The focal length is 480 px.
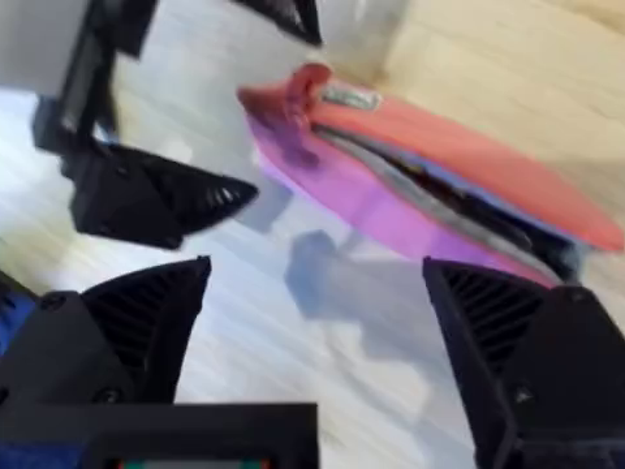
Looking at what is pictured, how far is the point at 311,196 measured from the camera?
32.7cm

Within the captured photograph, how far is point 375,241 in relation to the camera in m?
0.34

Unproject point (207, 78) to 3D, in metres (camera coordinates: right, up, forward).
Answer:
(-0.078, 0.116, 0.353)

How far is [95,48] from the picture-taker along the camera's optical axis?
18.5 centimetres

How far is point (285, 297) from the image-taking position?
35.9 cm

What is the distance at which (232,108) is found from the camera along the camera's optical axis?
0.35 metres

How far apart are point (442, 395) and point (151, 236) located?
0.23 m

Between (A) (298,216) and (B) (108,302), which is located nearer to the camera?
(B) (108,302)

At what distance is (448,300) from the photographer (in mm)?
156

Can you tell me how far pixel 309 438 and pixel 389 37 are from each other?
0.942 feet

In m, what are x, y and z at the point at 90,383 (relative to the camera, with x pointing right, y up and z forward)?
(-0.052, -0.035, 0.111)

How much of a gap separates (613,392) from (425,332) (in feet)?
0.76

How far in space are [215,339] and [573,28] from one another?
1.078ft

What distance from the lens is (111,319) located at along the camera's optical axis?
0.14 metres

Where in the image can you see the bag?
[436,171]

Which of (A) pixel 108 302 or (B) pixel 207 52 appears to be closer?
(A) pixel 108 302

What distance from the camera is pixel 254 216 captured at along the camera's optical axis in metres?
0.36

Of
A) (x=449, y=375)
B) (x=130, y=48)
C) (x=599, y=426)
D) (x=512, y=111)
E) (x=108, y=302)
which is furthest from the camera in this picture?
(x=449, y=375)
